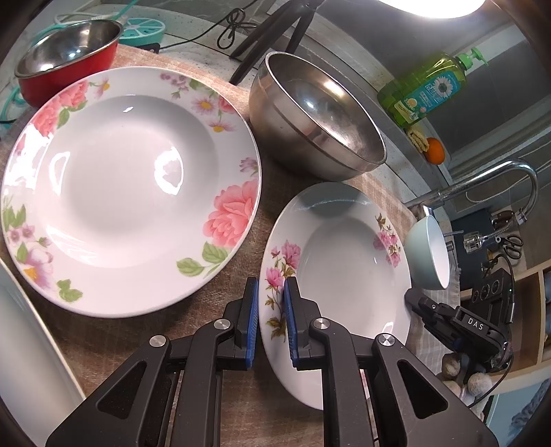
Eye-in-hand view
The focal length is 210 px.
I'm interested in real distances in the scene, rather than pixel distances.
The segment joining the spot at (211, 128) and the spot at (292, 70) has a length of 5 inches.
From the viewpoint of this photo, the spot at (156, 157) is 5 inches away.
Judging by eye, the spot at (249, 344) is 3 inches from the camera.
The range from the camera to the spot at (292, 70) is 7 inches.
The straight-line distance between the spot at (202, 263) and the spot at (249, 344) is 2 inches.
